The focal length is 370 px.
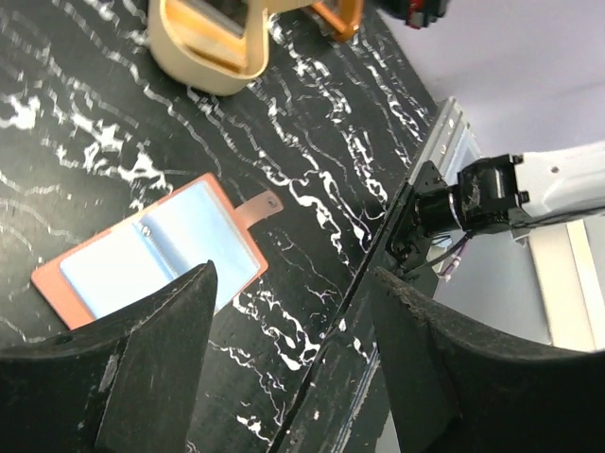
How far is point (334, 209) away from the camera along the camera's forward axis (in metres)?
0.433

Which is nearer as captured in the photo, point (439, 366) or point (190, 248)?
point (439, 366)

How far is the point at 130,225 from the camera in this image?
27.7 centimetres

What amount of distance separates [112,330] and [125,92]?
0.894ft

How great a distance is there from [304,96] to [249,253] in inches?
8.42

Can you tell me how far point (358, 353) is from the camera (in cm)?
41.2

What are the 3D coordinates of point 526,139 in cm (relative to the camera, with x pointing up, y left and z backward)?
(16.9, -43.1, -68.6)

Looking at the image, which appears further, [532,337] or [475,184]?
[532,337]

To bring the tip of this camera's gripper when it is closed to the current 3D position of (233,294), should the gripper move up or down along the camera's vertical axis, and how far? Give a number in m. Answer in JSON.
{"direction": "down", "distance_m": 0.037}

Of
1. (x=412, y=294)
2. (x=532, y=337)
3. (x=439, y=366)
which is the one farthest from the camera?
(x=532, y=337)

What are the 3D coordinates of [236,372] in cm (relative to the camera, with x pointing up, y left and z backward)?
(-12.2, 5.0, -31.5)

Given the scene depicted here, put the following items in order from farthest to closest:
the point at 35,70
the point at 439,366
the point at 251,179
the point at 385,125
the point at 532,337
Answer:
1. the point at 532,337
2. the point at 385,125
3. the point at 251,179
4. the point at 35,70
5. the point at 439,366

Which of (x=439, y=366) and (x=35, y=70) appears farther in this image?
(x=35, y=70)

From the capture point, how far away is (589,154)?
37.3cm

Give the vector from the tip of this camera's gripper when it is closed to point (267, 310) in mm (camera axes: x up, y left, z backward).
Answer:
(-57, 25, -197)

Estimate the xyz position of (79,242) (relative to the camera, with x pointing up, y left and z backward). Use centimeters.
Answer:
(-0.9, 15.2, -25.8)

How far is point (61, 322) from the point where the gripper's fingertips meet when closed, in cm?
18.3

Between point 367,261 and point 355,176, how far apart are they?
0.109 meters

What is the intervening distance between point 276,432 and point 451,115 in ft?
2.026

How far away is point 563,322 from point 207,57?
862mm

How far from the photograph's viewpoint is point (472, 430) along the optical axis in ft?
0.215

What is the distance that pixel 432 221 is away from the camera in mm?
505

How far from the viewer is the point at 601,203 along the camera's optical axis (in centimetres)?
37.9

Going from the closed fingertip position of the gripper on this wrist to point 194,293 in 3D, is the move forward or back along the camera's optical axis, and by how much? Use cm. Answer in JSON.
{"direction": "back", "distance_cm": 2.8}

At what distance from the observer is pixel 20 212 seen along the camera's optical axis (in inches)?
9.42

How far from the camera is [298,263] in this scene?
382mm

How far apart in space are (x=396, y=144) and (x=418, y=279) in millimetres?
199
